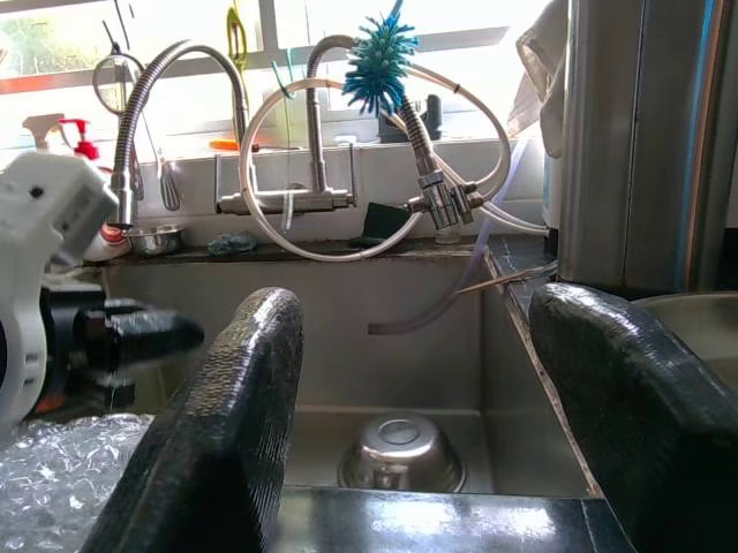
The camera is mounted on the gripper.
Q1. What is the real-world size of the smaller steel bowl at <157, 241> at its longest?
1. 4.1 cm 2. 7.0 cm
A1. 2

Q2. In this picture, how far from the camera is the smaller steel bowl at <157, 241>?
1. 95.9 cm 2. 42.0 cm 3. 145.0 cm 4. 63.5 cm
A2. 4

